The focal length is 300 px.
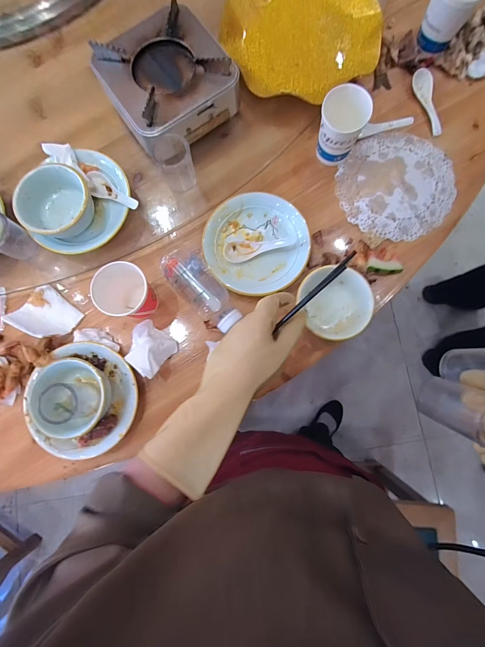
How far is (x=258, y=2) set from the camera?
54.6 centimetres

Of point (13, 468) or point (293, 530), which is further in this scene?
point (13, 468)

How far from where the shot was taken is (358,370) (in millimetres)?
1196

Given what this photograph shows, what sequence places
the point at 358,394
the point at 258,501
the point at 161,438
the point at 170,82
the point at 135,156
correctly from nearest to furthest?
1. the point at 258,501
2. the point at 161,438
3. the point at 170,82
4. the point at 135,156
5. the point at 358,394

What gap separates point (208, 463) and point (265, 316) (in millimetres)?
168

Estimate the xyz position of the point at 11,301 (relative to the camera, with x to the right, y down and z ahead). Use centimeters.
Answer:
(-38.8, -3.7, 50.7)

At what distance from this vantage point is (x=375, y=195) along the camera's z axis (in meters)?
0.509

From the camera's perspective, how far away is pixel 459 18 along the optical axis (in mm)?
496

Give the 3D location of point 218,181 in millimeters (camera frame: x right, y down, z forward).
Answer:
(-43, -251, 535)

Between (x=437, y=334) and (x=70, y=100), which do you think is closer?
(x=70, y=100)

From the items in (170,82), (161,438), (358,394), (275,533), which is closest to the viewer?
(275,533)

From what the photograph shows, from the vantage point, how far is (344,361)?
3.927 ft

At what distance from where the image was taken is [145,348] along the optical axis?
0.454m

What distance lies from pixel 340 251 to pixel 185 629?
0.488 m

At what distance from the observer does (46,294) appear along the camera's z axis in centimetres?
50.1

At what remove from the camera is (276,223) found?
50.6 cm

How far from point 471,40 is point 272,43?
1.190ft

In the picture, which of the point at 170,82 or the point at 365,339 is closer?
the point at 170,82

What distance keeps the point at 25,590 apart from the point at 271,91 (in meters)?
0.704

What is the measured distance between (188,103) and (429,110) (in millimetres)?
431

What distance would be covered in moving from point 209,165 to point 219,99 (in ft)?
0.329

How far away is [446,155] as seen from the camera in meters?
0.528

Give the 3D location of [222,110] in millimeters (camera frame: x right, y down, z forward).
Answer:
(-32, -339, 483)
